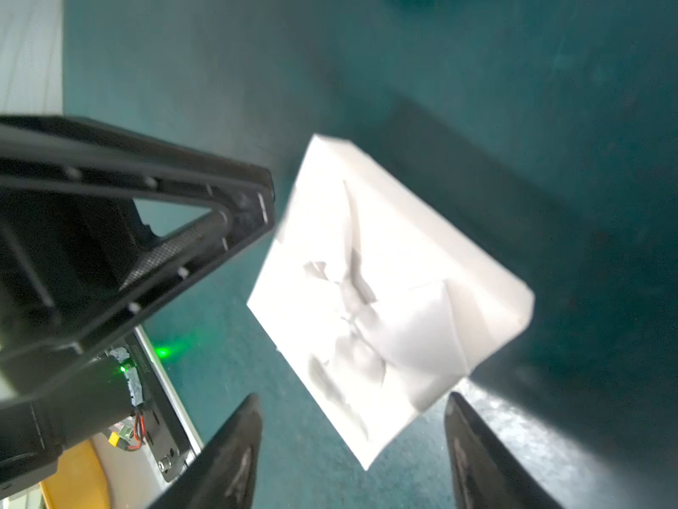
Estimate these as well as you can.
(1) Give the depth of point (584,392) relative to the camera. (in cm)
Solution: Approx. 8.4 cm.
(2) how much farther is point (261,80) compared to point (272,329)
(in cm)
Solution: Approx. 3.7 cm.
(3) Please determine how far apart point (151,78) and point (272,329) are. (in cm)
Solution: Approx. 21.4 cm.
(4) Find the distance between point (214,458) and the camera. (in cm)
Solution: Approx. 7.6 cm.
